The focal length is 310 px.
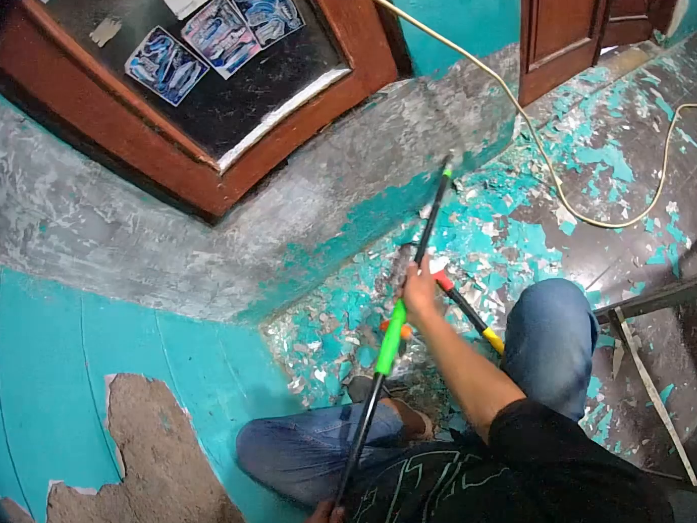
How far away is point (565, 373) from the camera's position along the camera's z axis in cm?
29.8

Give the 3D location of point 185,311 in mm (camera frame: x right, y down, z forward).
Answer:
(-417, 120, 701)

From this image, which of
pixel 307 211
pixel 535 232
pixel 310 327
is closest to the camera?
pixel 307 211

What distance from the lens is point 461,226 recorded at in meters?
0.86

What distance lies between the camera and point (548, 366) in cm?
30.5

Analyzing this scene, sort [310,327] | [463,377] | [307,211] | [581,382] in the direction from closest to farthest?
1. [581,382]
2. [463,377]
3. [307,211]
4. [310,327]

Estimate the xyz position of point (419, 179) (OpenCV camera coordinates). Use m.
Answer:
(0.187, -0.221, 0.799)

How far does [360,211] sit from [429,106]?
316mm

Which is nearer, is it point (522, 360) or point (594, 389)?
point (522, 360)

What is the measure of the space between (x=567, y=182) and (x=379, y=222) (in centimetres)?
60.4

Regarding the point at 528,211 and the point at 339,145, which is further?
the point at 528,211

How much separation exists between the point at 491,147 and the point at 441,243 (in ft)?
1.11

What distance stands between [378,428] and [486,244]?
22.70 inches

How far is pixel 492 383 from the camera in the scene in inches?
14.81

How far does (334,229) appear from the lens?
79.4 cm

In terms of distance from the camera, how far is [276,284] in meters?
0.85

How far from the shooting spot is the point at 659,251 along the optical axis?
581mm

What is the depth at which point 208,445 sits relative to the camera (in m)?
0.49

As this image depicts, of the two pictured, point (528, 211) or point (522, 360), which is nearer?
point (522, 360)

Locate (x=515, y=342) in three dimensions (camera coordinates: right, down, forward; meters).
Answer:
(0.218, 0.108, 0.357)

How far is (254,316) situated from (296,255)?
278mm

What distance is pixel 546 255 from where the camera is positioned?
2.426 feet

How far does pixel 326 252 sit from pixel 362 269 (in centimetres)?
14.1
